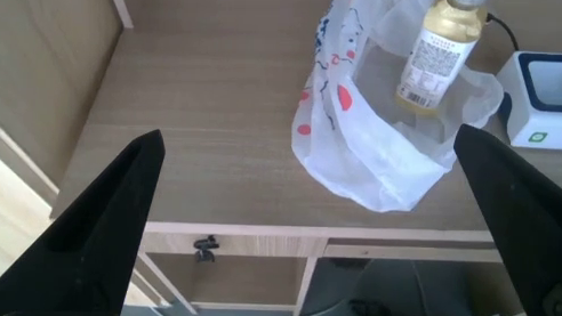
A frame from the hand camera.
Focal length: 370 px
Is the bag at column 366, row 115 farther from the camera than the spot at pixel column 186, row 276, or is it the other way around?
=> The spot at pixel column 186, row 276
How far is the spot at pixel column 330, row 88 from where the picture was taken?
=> 422 mm
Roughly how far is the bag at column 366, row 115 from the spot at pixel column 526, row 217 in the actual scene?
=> 284 mm
